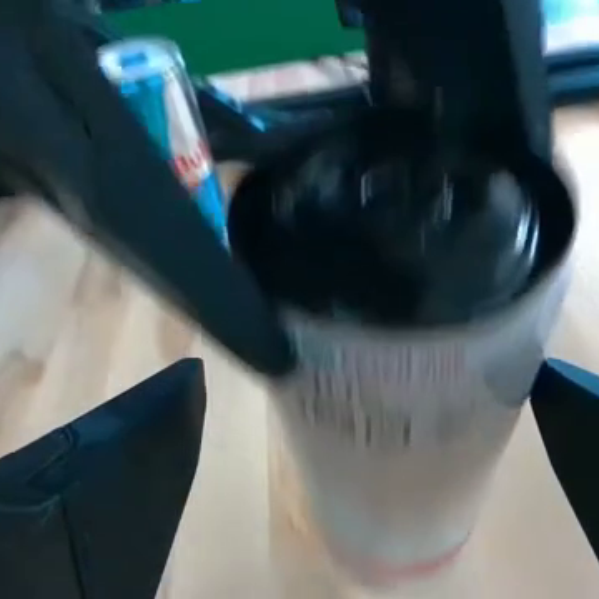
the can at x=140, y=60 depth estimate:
295 mm.
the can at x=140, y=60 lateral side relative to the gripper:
Left.
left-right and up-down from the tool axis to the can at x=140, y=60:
115 mm to the left, 73 mm up.
